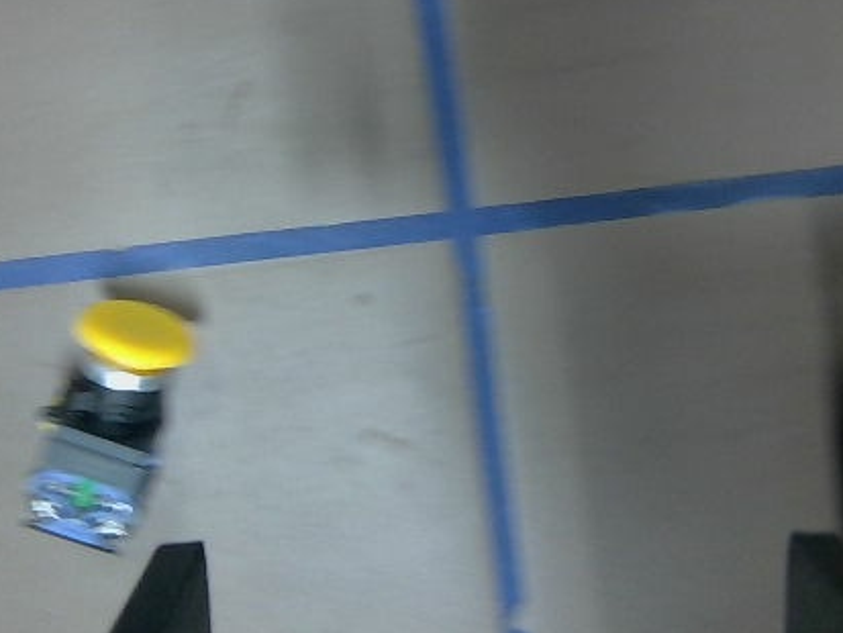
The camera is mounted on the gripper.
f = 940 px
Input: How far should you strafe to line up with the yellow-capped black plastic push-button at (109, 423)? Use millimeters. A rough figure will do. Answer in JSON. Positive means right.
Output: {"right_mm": -119}
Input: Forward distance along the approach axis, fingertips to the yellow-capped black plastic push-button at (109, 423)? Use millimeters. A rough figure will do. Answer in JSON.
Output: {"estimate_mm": 165}
